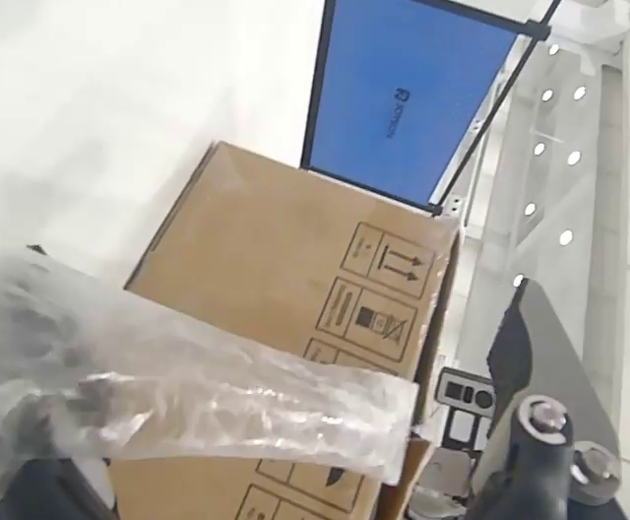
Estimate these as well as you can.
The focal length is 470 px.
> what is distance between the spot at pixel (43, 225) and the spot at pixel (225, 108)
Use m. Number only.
0.162
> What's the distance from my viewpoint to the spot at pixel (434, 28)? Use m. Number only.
2.388
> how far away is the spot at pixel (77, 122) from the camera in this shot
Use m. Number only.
0.168
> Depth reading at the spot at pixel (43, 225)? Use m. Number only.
0.171
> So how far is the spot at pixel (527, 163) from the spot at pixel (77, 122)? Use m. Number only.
7.905
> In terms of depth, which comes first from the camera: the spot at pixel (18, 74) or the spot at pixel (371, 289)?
spot at pixel (18, 74)
